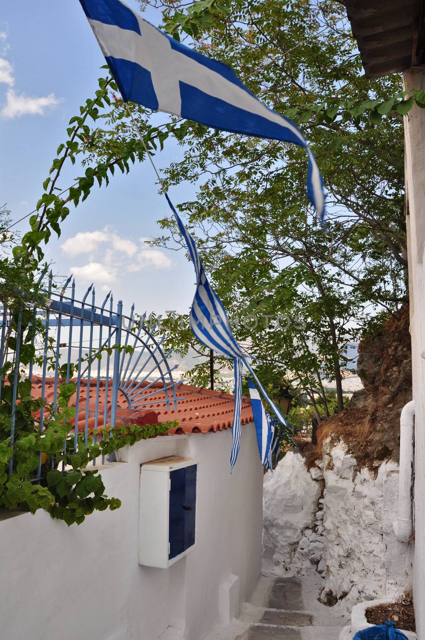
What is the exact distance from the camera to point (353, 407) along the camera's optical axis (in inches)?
390

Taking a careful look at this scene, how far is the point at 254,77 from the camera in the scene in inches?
332

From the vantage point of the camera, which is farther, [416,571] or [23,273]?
[416,571]

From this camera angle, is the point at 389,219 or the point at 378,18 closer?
the point at 378,18

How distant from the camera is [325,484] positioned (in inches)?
399

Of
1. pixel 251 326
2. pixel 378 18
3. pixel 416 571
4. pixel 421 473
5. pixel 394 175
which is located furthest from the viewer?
pixel 251 326

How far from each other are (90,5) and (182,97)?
2.38 ft

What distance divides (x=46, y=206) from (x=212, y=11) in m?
4.05

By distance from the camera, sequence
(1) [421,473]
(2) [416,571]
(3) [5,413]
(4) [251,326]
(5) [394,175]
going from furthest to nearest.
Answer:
(4) [251,326] > (5) [394,175] > (2) [416,571] > (1) [421,473] > (3) [5,413]

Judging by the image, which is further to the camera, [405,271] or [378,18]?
[405,271]

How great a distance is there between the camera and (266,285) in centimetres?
763

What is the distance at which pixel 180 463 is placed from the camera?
4.89 meters

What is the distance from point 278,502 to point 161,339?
7.73m

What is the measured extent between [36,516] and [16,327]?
1258 mm

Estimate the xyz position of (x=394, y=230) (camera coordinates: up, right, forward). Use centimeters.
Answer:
(168, 340, 910)

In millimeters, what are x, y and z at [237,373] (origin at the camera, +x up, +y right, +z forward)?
(-558, 257, 5039)

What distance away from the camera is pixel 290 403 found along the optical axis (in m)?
12.0

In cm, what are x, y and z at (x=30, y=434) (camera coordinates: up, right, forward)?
(-75, -119, 319)

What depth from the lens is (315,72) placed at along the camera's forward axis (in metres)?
8.15

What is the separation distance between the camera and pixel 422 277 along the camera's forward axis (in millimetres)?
3916

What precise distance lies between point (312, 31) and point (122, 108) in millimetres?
3816

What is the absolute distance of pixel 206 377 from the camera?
12562 millimetres

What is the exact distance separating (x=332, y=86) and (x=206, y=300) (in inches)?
231
